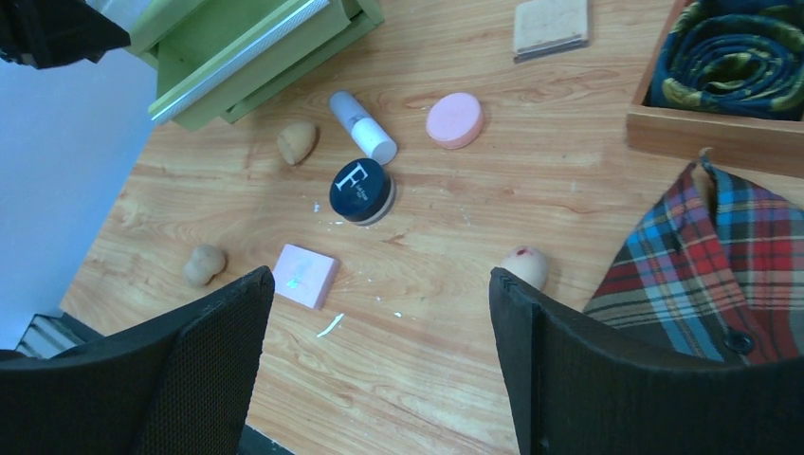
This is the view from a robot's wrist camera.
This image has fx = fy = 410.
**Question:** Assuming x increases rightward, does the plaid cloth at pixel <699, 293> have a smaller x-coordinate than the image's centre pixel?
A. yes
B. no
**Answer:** B

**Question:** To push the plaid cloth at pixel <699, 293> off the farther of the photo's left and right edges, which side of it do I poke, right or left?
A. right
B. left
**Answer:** A

